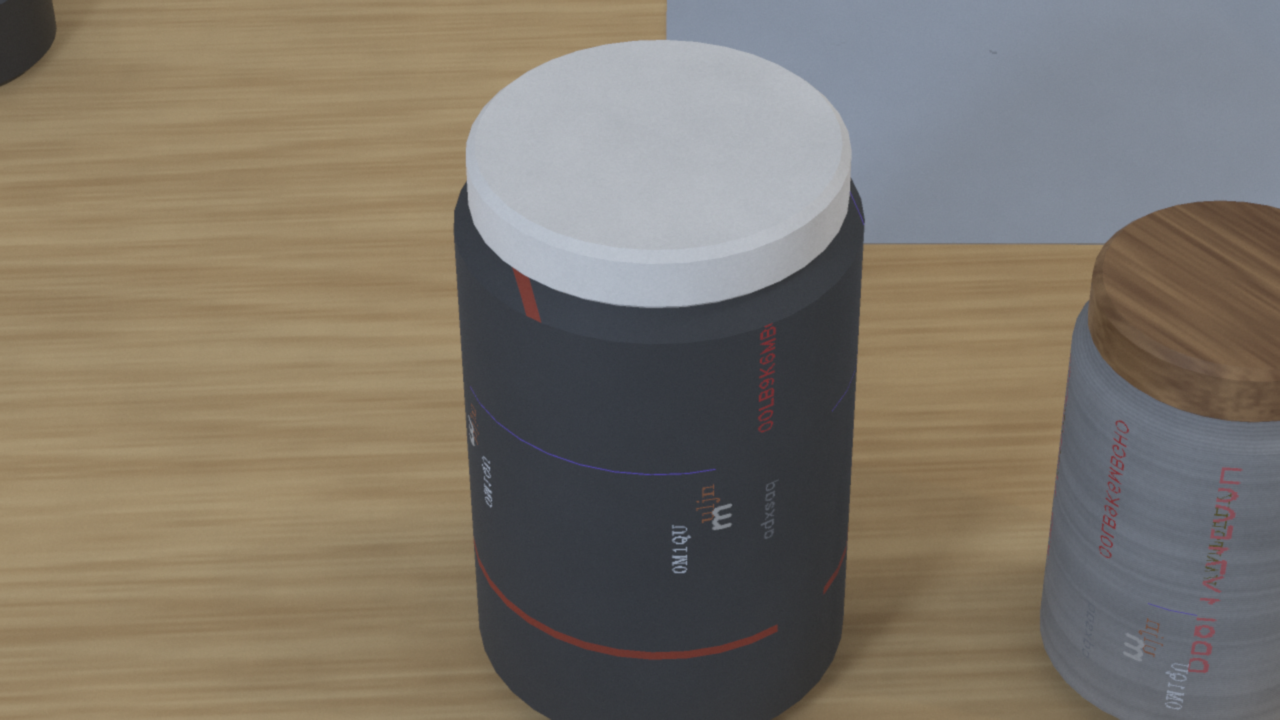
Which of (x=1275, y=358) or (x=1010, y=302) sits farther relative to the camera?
(x=1010, y=302)

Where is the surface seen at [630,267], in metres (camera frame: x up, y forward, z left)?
(0.019, 0.554, 0.002)

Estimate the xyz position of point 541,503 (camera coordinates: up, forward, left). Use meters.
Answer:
(-0.032, 0.601, 0.022)

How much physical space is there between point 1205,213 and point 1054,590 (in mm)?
97

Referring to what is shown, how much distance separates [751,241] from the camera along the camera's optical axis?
557 mm

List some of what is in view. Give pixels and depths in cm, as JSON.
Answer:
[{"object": "jar", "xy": [659, 381], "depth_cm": 56.8}]

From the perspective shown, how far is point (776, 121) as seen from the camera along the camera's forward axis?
589 mm

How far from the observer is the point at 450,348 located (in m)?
0.763

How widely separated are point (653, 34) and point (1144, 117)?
0.525 feet

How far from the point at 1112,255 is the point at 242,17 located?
0.386 m

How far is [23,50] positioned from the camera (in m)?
0.863

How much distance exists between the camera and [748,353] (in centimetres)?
56.9

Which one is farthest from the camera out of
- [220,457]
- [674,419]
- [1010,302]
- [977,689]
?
[1010,302]

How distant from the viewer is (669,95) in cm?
59.7

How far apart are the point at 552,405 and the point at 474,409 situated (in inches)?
1.35

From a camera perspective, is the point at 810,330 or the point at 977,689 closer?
the point at 810,330

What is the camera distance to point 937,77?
2.839ft

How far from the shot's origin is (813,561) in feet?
2.046
